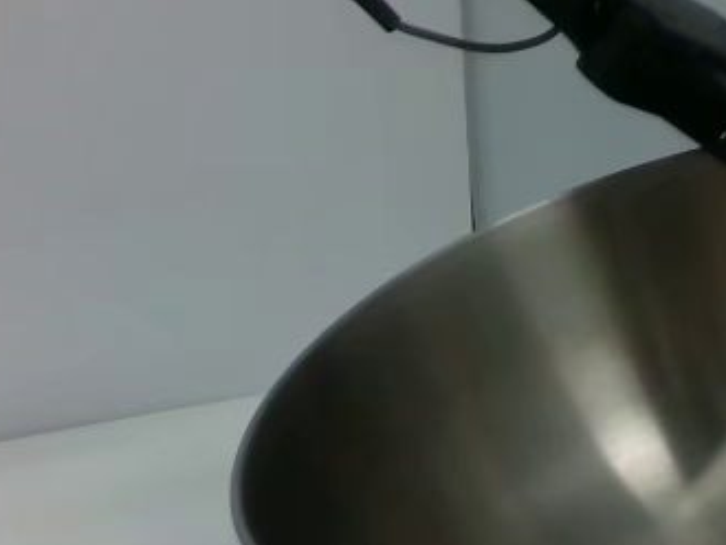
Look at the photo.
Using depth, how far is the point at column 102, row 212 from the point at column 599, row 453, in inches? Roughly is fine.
20 inches
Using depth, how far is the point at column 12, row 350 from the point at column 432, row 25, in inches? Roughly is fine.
14 inches
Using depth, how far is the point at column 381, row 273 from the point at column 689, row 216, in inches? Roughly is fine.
21 inches
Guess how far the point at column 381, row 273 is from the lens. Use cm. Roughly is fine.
95 centimetres
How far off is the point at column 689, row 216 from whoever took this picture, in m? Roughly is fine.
0.41 metres
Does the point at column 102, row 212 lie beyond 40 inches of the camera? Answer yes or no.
no
